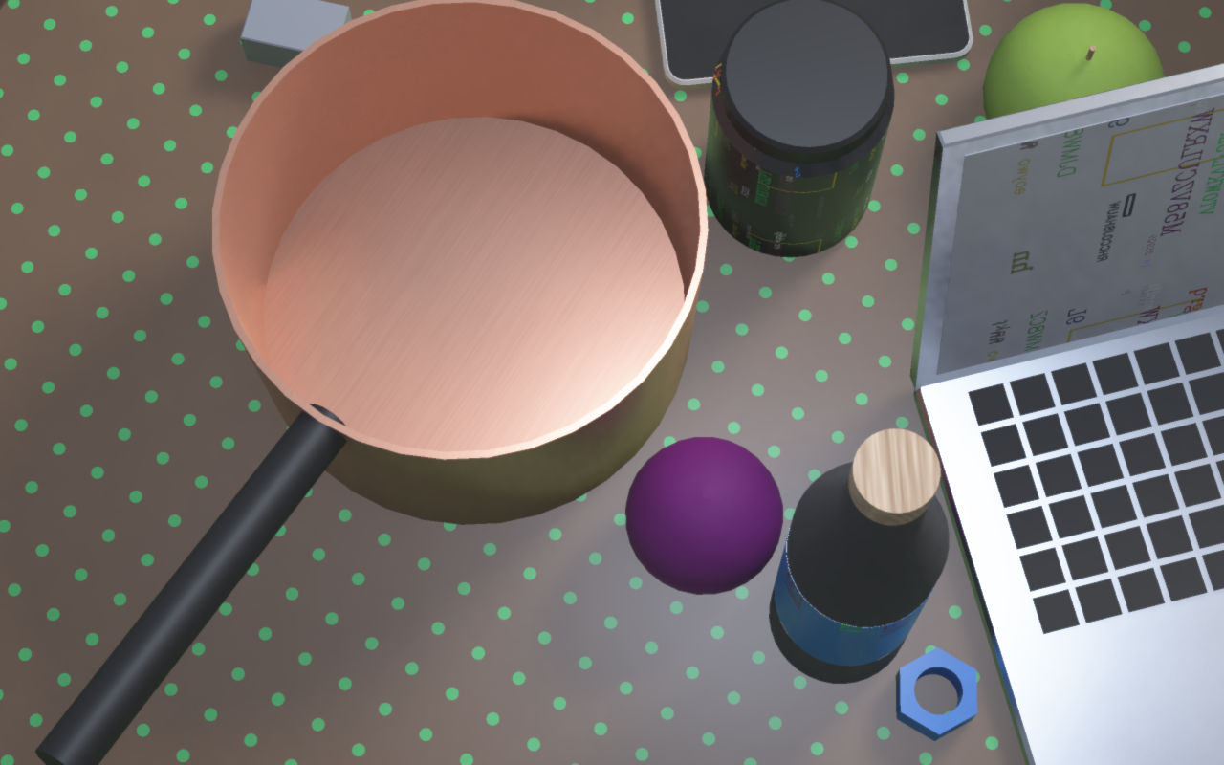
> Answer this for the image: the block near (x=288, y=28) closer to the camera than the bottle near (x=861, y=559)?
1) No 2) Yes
1
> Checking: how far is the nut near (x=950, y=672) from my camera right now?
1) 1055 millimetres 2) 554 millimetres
1
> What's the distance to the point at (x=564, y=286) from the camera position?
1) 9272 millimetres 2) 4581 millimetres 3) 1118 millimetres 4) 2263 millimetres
3
